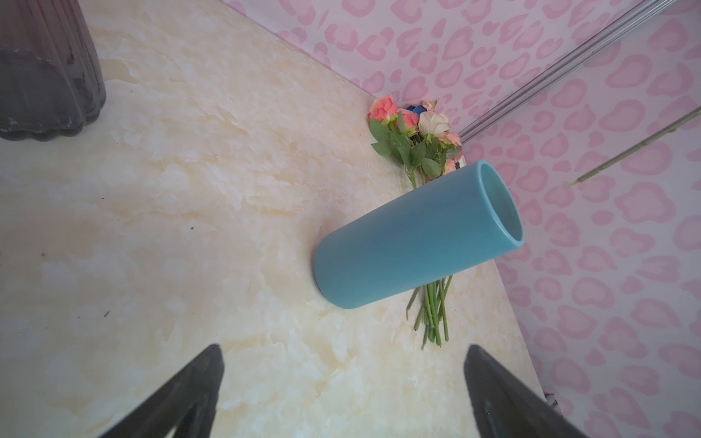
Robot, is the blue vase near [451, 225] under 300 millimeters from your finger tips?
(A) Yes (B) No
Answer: (A) Yes
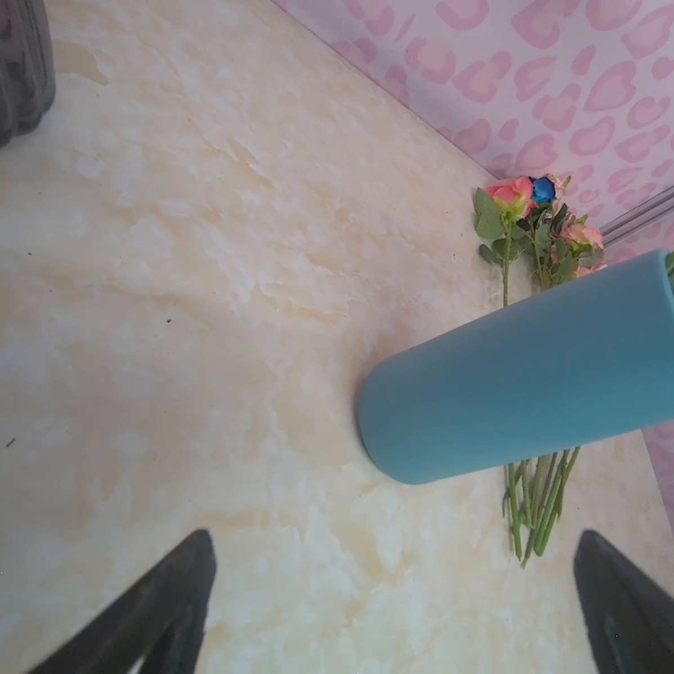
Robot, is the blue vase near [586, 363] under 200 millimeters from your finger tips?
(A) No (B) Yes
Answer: (B) Yes
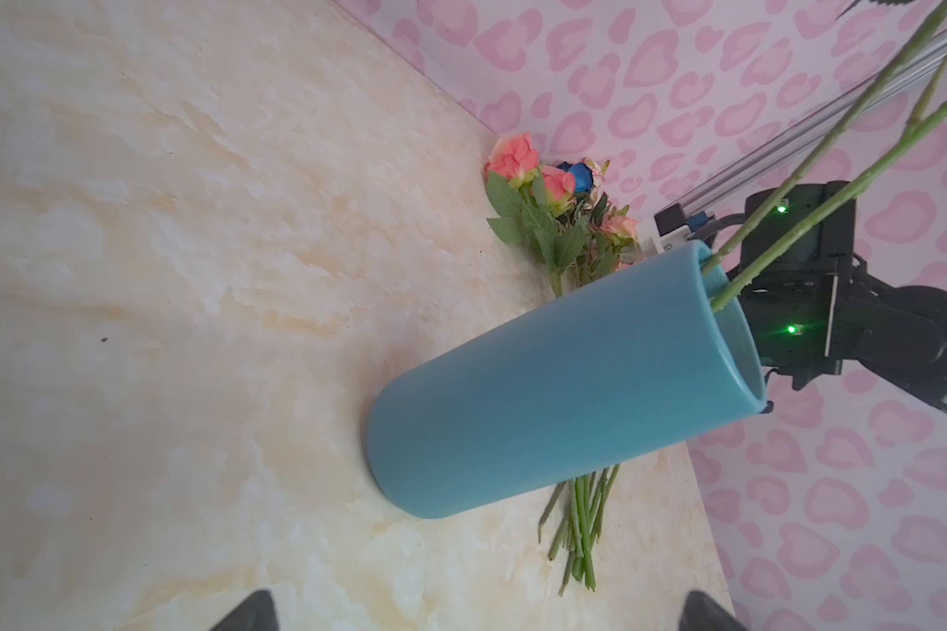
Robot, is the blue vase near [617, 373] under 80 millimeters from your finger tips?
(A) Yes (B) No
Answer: (B) No
